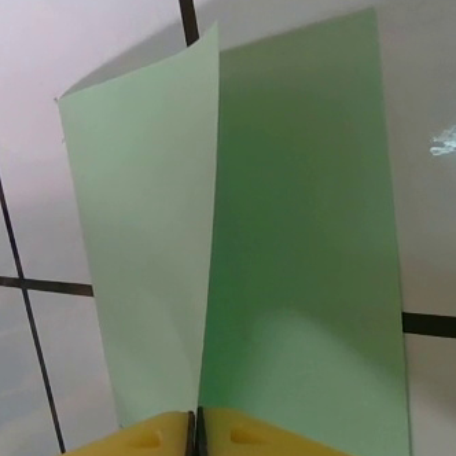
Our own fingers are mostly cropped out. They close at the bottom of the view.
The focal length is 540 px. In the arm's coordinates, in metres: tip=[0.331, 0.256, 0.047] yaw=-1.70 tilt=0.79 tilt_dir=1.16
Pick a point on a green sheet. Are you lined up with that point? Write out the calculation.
Green sheet: pixel (140, 129)
Where the gripper would land if lowered vertically: (304, 366)
Offset right in the image ≈ -0.047 m
Offset up in the image ≈ 0.048 m
Image right, in the arm's axes = (cos(yaw), sin(yaw)) = (cos(-1.70), sin(-1.70)) = (-0.129, -0.992)
Image up, in the arm's axes = (-sin(yaw), cos(yaw)) = (0.992, -0.129)
Move = offset right · image right + offset up · image up = -0.047 · (-0.129, -0.992) + 0.048 · (0.992, -0.129) = (0.054, 0.040) m
Goal = tip + move = (0.331, 0.256) + (0.054, 0.040) = (0.385, 0.296) m
Distance to move = √(0.054² + 0.040²) = 0.067 m
Lined up (within 0.02 m)? 0.067 ≥ 0.02, so no
